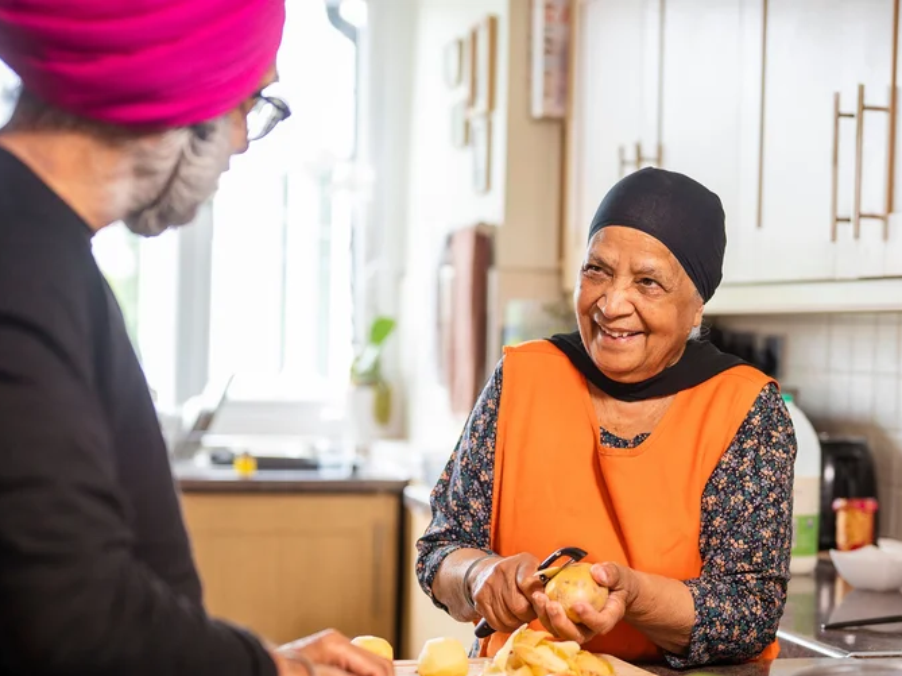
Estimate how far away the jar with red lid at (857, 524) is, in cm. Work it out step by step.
Endpoints: (854, 498), (854, 550)
True size ~ 9.9 cm
Size in the image = 550 - 498 = 52 px
Focal length ~ 1310 px
Depth = focal length * true size / size in the image = 1310 * 9.9 / 52 = 249.4 cm
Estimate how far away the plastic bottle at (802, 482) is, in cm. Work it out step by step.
Endpoints: (793, 396), (801, 574)
True size ~ 33.3 cm
Size in the image = sqrt((801 - 793)**2 + (574 - 396)**2) = 178 px
Depth = focal length * true size / size in the image = 1310 * 33.3 / 178 = 245.1 cm
